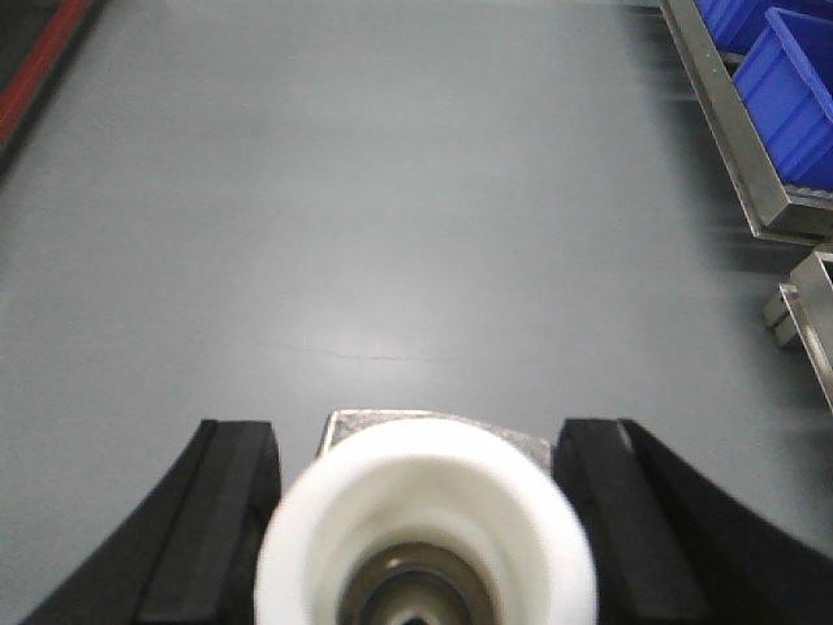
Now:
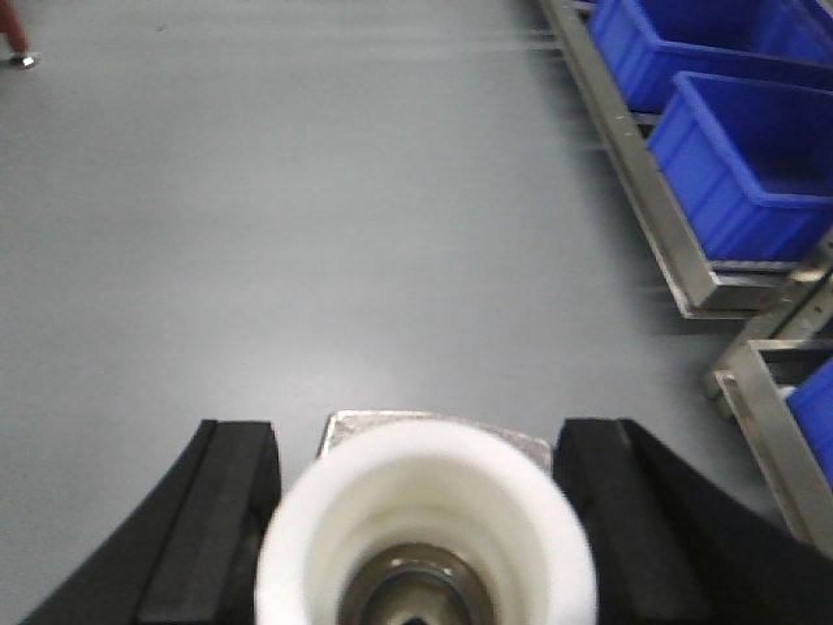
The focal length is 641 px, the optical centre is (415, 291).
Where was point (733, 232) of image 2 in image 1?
[808, 157]
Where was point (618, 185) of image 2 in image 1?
[699, 130]
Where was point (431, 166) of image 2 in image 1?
[517, 101]
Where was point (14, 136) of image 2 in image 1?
[143, 49]
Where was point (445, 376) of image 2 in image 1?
[517, 284]
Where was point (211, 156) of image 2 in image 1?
[315, 79]
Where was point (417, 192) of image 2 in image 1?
[502, 123]
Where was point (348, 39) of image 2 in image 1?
out of view
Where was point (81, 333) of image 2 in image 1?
[198, 218]
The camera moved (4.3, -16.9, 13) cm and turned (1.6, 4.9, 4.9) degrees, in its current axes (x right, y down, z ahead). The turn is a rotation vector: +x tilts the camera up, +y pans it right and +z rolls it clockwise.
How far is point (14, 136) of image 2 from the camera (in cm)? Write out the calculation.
In image 1: (143, 49)
Lens distortion: small
Corrected for the turn = (143, 49) rotated by (-1.6, -4.9, -4.9) degrees = (59, 87)
Shift in y = 87 - 136 = -49 px
Pixels from centre = 87 - 291 = -204 px
Depth = (focal length * move down - pixels from centre * move ahead) / shift = (641 * (-16.9) - (-204) * 13) / (-49) = (-10832.9 - (-2652)) / (-49) = -8180.9 / (-49) = 167.0 cm
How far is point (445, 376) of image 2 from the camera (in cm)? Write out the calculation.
In image 1: (517, 284)
Lens distortion: small
Corrected for the turn = (517, 284) rotated by (-1.6, -4.9, -4.9) degrees = (461, 296)
Shift in y = 296 - 376 = -80 px
Pixels from centre = 296 - 291 = 5 px
Depth = (focal length * move down - pixels from centre * move ahead) / shift = (641 * (-16.9) - 5 * 13) / (-80) = (-10832.9 - 65) / (-80) = -10897.9 / (-80) = 136.2 cm
